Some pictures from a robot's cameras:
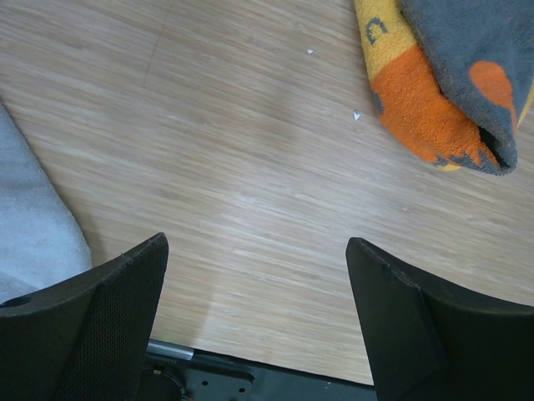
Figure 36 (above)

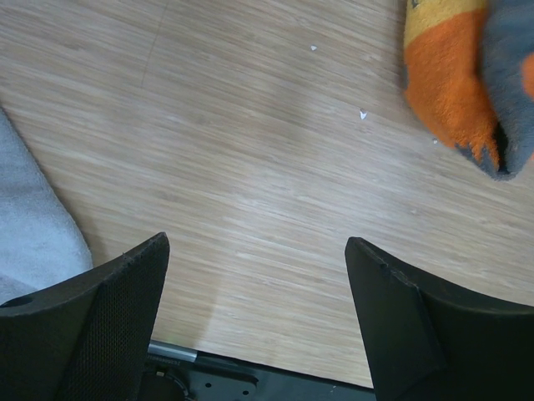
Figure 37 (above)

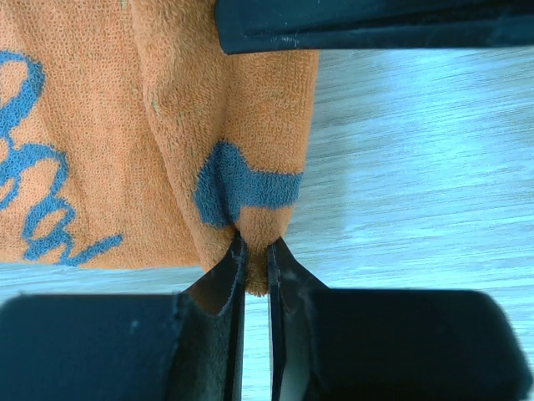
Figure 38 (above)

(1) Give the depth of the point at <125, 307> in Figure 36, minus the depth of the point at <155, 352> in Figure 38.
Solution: 70 mm
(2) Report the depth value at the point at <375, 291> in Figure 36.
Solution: 115 mm
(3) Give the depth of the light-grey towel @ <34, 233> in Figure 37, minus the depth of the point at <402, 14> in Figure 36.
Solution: 33 mm
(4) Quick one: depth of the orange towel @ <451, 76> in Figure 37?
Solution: 199 mm
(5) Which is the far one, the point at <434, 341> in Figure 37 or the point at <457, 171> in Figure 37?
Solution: The point at <457, 171> in Figure 37
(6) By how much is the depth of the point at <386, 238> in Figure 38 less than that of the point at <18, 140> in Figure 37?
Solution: 96 mm
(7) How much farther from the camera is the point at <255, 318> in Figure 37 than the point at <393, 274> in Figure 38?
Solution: 162 mm
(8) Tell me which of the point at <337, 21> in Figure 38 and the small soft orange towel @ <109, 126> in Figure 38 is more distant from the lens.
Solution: The small soft orange towel @ <109, 126> in Figure 38
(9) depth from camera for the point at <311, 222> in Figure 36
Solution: 297 mm
